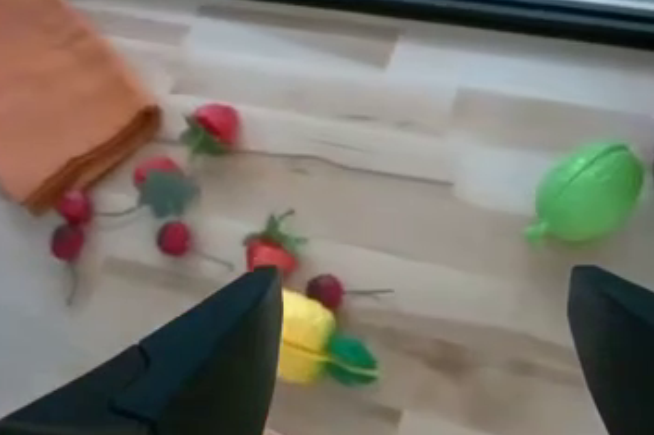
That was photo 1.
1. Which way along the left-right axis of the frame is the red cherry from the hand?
left
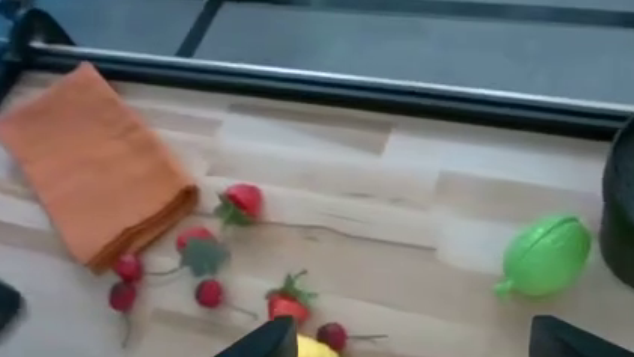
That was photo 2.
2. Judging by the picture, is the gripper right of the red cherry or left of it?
right
